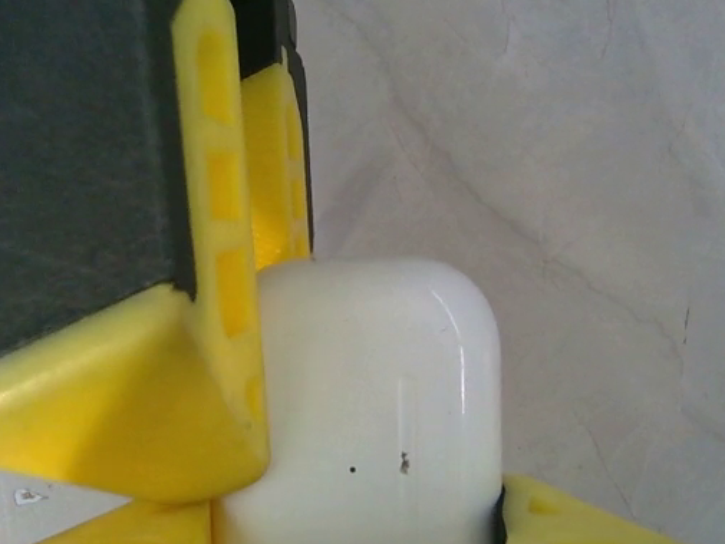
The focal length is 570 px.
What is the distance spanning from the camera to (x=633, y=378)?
244mm

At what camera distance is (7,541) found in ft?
0.628

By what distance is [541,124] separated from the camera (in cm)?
29.0

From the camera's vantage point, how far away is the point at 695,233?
27.6 centimetres

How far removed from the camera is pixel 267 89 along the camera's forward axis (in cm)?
8.8

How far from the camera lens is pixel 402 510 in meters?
0.076

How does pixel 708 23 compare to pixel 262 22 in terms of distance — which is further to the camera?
pixel 708 23

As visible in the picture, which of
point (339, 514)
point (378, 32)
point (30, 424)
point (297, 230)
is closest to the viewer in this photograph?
point (30, 424)

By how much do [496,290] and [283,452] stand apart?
0.190 meters

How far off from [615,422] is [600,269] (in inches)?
2.75

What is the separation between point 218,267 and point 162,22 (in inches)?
0.97

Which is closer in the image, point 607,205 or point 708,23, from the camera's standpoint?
point 607,205

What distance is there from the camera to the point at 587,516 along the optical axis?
0.075m

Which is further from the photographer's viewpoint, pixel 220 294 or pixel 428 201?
pixel 428 201

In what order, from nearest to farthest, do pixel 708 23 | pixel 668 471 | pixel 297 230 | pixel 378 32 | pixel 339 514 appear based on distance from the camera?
pixel 339 514
pixel 297 230
pixel 668 471
pixel 378 32
pixel 708 23

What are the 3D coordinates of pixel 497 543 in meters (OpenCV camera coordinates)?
(0.017, 0.033, 0.068)

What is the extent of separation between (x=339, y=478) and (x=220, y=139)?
4.7 cm

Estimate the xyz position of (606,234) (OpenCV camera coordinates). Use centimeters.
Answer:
(11.5, -1.7, 27.0)

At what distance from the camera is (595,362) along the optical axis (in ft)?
0.803

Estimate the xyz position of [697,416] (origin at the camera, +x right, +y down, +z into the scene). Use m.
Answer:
(0.143, 0.062, 0.241)

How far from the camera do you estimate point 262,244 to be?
9.5 cm

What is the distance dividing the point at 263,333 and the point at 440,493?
3.3cm

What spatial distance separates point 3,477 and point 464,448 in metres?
0.197
